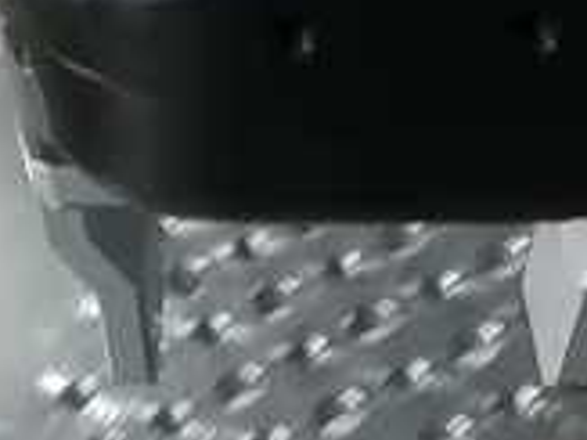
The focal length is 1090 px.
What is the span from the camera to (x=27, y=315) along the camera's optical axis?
22.2 centimetres

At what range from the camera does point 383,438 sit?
194 mm

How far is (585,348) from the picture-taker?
0.545 feet

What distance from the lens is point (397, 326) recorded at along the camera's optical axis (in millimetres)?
207

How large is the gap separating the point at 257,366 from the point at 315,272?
23mm

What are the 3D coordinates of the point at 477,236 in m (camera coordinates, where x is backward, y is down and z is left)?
(-0.216, 0.003, -0.036)

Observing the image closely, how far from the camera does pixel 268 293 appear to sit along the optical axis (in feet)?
0.708

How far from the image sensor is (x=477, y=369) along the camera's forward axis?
199 millimetres

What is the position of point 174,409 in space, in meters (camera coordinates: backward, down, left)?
(-0.204, 0.036, 0.022)

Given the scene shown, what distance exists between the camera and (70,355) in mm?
214

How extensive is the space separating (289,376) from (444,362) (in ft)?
0.095

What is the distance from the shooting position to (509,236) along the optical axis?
8.46 inches

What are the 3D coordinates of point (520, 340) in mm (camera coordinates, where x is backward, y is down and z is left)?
(-201, 22, -42)

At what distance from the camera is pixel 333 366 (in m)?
0.204
